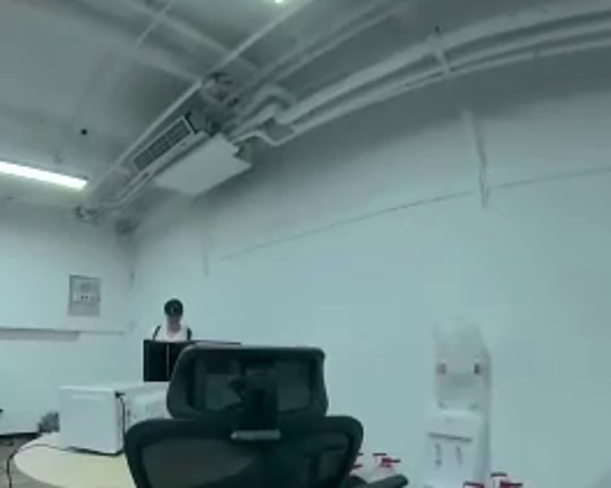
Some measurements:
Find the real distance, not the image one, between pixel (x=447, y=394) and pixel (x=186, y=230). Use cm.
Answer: 323.3 cm.
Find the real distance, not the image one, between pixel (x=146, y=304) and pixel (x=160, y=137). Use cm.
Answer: 228.1 cm.
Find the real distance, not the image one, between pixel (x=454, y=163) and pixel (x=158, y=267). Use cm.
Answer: 345.3 cm.
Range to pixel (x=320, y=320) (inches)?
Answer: 103.0 in.
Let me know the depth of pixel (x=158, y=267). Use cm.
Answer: 426.7 cm.
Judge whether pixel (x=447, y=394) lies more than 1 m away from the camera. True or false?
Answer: True.
